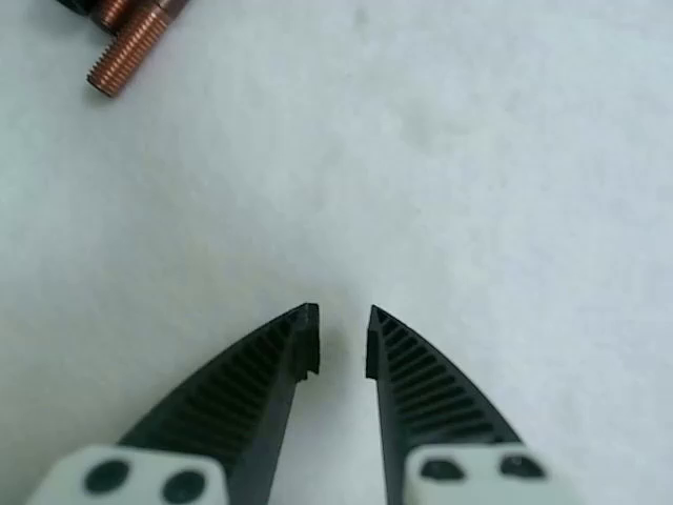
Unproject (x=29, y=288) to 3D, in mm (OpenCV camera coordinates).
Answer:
(-89, 10, 134)

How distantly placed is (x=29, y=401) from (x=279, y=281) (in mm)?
76

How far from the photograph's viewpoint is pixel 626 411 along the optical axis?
138 millimetres

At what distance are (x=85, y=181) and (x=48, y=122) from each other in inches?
0.81

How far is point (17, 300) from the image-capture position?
13.3 cm

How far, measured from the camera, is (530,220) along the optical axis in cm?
13.7

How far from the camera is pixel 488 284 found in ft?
0.45

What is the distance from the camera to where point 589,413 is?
0.14 meters

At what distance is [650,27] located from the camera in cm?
14.0

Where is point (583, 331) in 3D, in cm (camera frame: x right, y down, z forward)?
(6.8, 2.2, 13.5)

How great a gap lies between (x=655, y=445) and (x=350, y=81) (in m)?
0.14

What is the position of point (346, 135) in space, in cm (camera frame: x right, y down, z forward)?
(0.0, -3.5, 14.1)

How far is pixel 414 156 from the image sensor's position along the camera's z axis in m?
0.14

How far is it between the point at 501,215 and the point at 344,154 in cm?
5.0

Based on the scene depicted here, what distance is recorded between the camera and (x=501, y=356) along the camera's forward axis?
135 millimetres

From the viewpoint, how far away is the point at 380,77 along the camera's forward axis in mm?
142

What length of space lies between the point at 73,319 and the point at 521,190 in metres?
0.13
